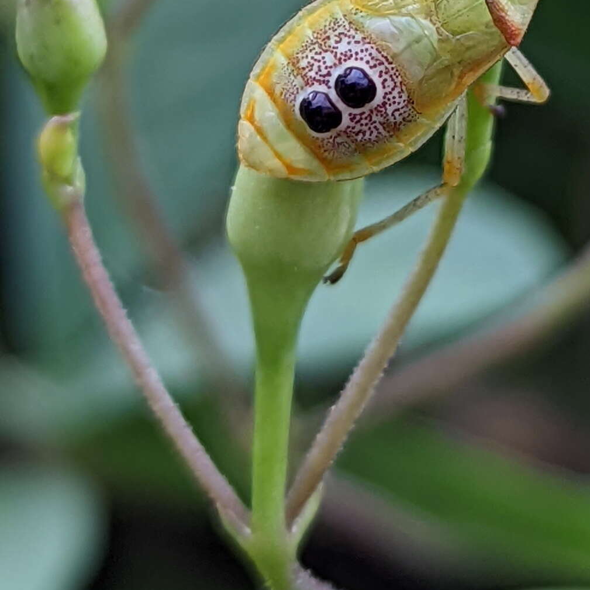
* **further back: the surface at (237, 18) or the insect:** The surface at (237, 18).
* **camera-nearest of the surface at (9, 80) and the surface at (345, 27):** The surface at (345, 27).
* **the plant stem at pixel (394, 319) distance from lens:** 3 inches.
